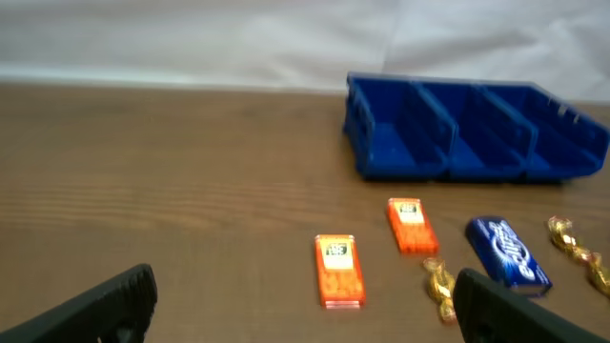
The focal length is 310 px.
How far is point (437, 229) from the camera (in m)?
0.336
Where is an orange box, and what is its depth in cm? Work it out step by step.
Pixel: (340, 272)
Edge pixels: (336, 235), (343, 306)
Size in pixels = √((343 - 336)² + (306 - 235)²) = 71 px
Real size ≈ 6.8 cm
Distance from the camera = focal length × real size / size in pixels = 310 × 6.8 / 71 = 29.7 cm
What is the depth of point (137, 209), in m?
0.329
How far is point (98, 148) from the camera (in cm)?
40.7
